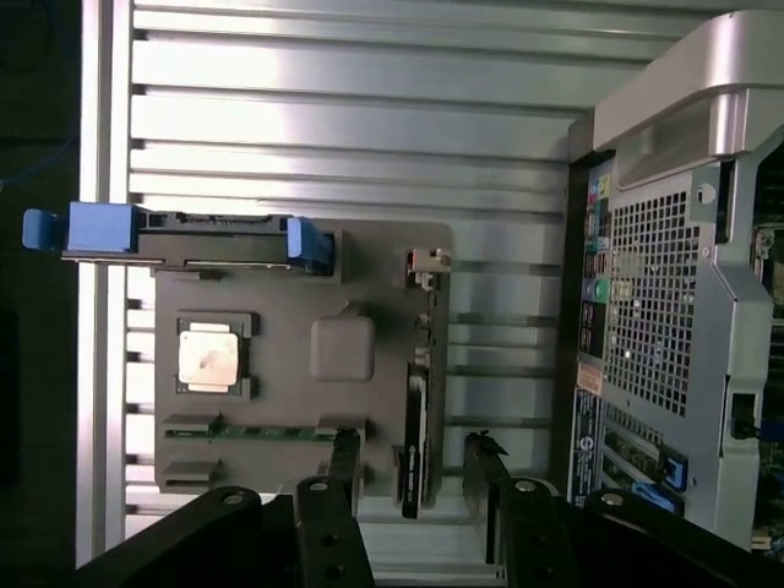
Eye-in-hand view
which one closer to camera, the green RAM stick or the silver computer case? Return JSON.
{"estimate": "silver computer case"}

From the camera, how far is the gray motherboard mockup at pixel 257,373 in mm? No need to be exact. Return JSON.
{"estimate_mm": 359}

